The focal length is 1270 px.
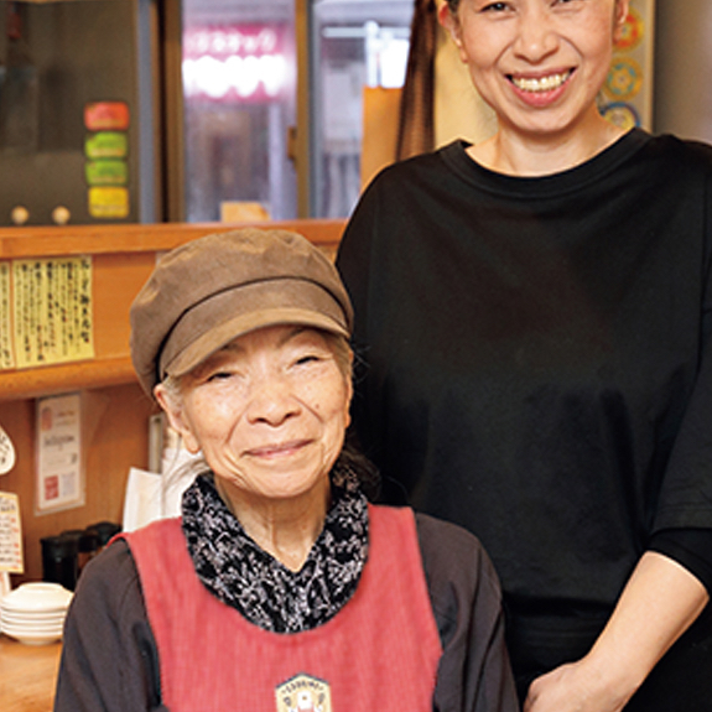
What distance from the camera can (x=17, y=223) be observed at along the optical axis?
4.76m

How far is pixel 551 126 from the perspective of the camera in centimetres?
139

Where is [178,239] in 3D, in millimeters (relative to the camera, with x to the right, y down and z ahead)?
(-295, -194, 2134)

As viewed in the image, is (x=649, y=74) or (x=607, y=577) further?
(x=649, y=74)

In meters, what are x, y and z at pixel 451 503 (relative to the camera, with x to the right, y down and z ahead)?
(0.11, 0.16, 1.41)

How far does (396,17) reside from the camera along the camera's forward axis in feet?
19.5

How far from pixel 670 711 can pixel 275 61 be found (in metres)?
4.97

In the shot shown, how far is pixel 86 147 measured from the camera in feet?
16.4

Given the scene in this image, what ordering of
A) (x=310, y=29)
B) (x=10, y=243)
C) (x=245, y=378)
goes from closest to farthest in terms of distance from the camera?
(x=245, y=378) < (x=10, y=243) < (x=310, y=29)

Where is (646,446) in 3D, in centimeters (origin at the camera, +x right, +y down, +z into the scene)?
(31, 10, 137)

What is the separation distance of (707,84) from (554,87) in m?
1.67

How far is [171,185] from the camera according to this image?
5.58m

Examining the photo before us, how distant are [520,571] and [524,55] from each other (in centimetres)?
56

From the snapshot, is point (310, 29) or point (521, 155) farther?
point (310, 29)

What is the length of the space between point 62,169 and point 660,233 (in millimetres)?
3862

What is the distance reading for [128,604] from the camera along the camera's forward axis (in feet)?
3.93

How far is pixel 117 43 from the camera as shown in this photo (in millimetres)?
5168

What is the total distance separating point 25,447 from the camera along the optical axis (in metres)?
2.00

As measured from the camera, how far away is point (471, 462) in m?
1.40

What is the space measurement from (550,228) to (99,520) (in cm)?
103

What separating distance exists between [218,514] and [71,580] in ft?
2.66

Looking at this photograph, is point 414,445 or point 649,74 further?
point 649,74

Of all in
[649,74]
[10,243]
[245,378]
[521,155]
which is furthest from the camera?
[649,74]
